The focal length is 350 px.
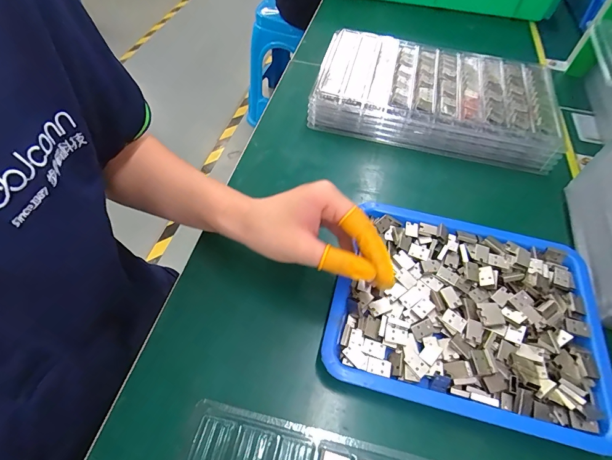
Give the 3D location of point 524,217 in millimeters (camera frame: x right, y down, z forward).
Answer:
(279, -15, 445)

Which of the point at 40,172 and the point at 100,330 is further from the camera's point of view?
the point at 100,330

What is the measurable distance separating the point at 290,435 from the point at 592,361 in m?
0.238

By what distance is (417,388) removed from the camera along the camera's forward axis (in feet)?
0.831

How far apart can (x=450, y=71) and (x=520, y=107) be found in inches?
3.96

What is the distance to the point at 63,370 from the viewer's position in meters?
0.217

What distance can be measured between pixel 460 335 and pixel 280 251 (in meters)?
0.162

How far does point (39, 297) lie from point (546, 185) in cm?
50.1

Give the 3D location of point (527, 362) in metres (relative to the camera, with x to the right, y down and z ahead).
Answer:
(0.169, 0.101, 0.265)

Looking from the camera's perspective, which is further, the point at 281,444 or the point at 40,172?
the point at 281,444

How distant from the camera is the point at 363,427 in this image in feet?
0.862

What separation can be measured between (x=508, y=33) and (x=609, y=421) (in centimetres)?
64.0

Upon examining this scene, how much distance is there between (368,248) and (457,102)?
0.279m

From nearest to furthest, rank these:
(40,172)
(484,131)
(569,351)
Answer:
(40,172)
(569,351)
(484,131)

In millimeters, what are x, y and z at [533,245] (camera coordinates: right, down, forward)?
(213, 15, 327)

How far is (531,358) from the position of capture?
0.267 meters

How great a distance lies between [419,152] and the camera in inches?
17.22

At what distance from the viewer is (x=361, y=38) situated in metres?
0.493

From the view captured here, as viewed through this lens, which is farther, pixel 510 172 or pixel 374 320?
pixel 510 172

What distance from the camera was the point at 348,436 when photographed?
0.839ft

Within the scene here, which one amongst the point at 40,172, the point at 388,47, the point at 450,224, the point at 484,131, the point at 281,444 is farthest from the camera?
the point at 388,47

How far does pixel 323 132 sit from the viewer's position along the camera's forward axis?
1.476 feet

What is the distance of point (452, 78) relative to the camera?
45.2 centimetres
